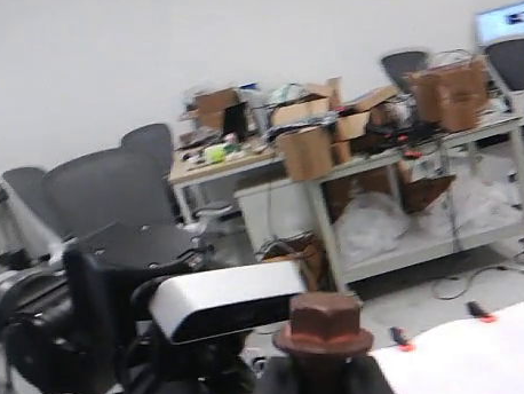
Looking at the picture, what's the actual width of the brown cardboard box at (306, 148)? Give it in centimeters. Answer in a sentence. The brown cardboard box at (306, 148) measures 19.0 centimeters across.
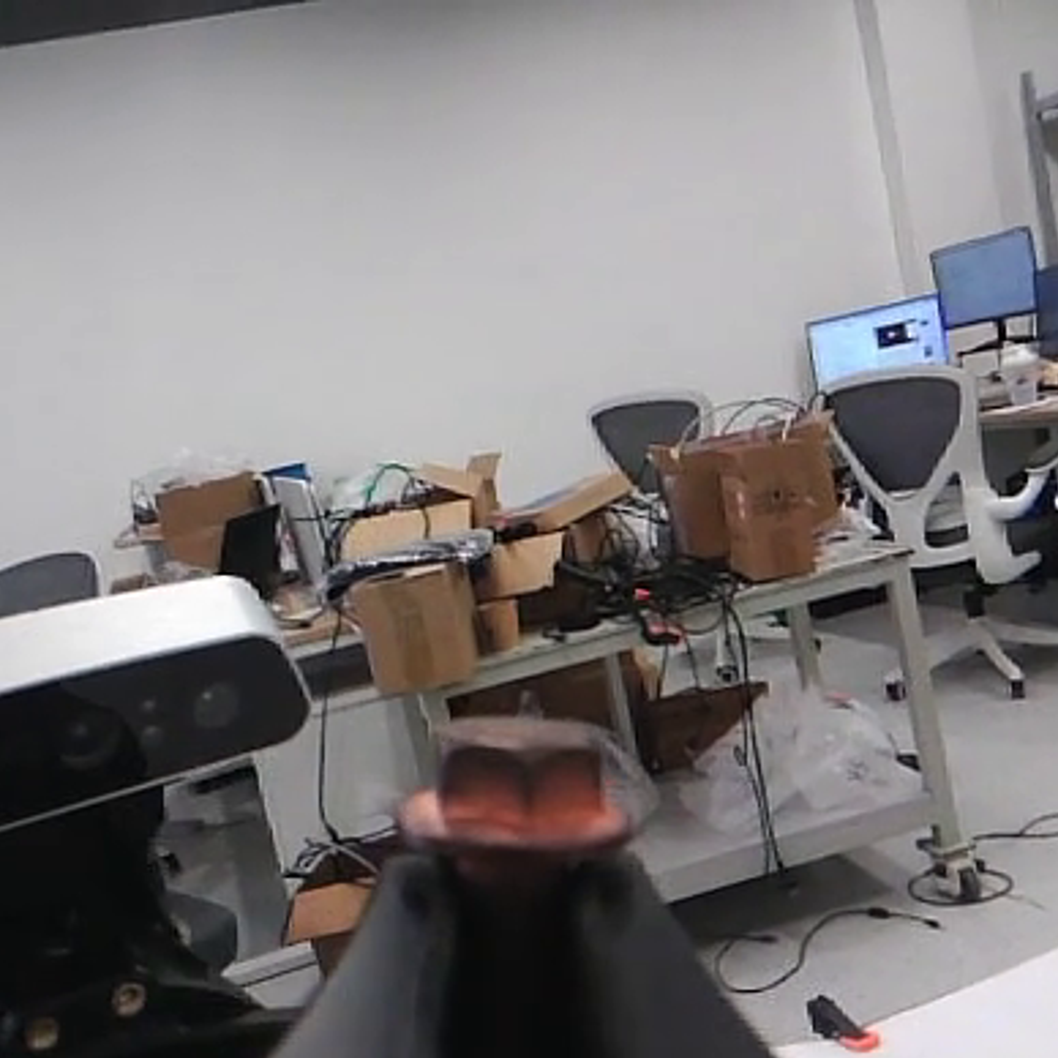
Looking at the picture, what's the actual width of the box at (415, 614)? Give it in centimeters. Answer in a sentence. The box at (415, 614) measures 19.2 centimeters across.
